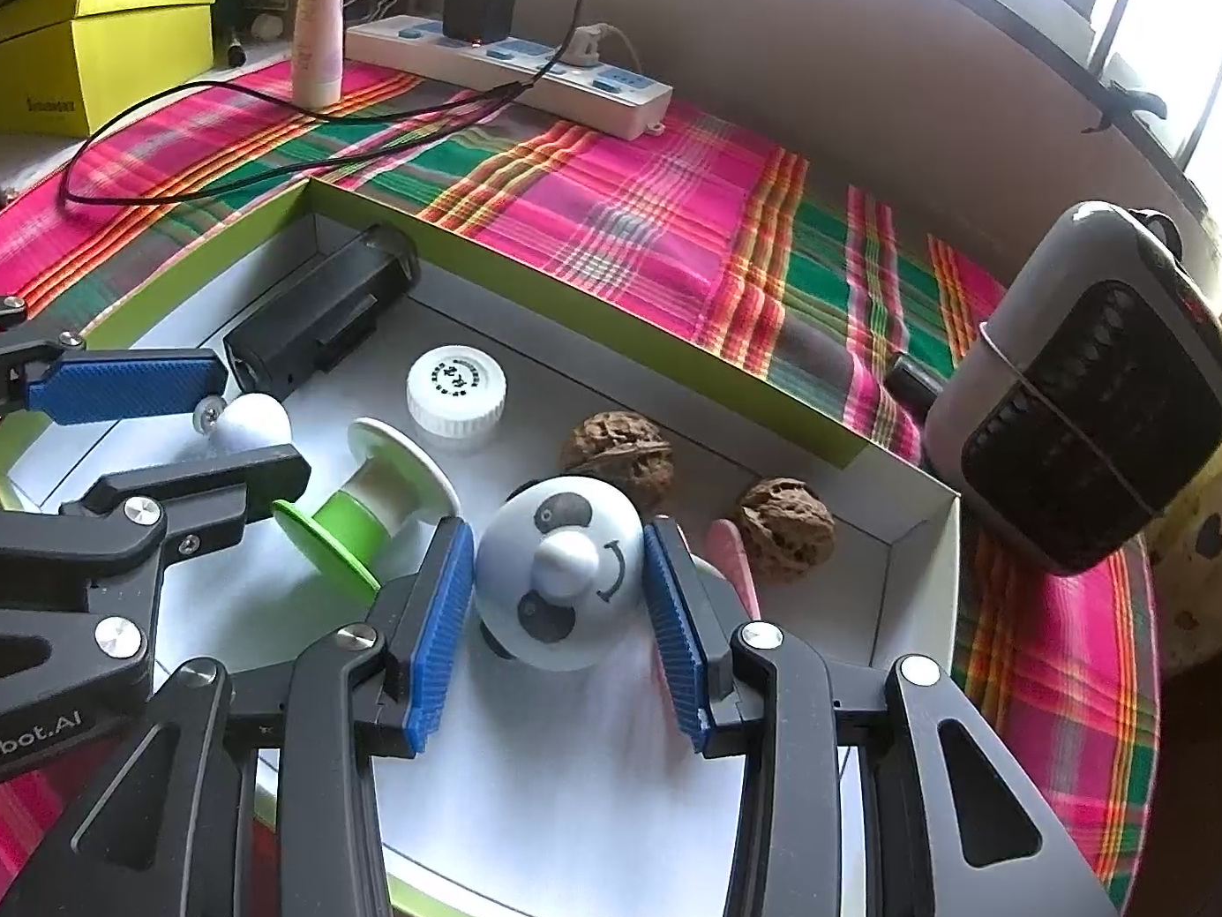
Q: With left and right reversed by mistake, which of the white panda-face ball or the green-and-white spool would be picked as 'the one on the left'?
A: The white panda-face ball.
Q: After a horizontal flip of this frame, like a selfie preview, where would the green-and-white spool appear: left or right?
A: Right.
